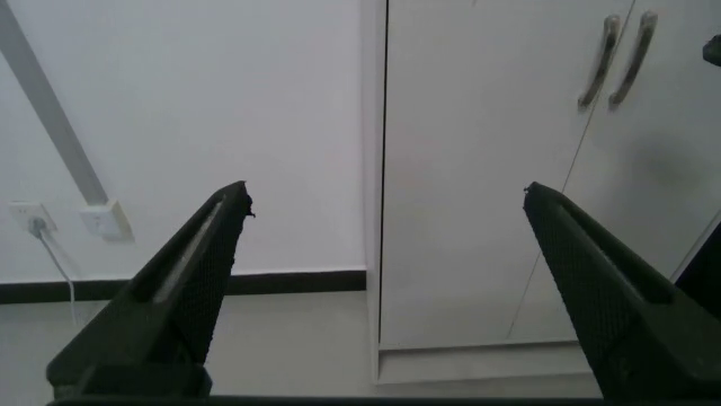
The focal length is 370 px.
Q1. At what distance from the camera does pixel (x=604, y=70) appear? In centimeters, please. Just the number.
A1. 32.1

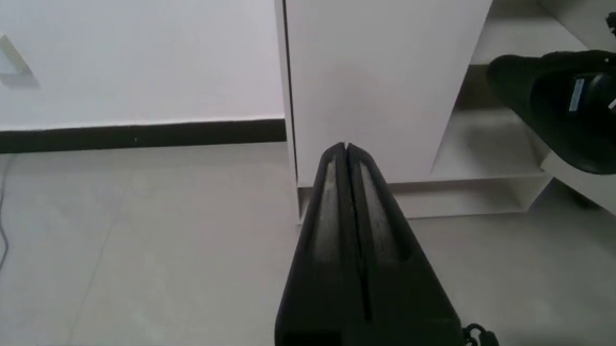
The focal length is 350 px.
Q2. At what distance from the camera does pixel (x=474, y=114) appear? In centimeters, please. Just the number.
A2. 57.4

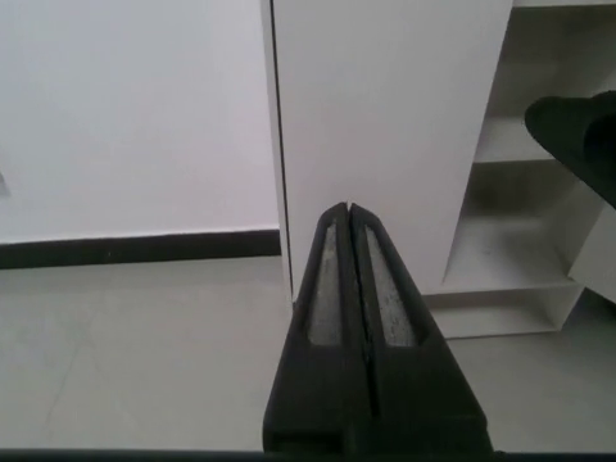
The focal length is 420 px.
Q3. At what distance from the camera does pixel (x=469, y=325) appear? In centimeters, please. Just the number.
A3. 63.5

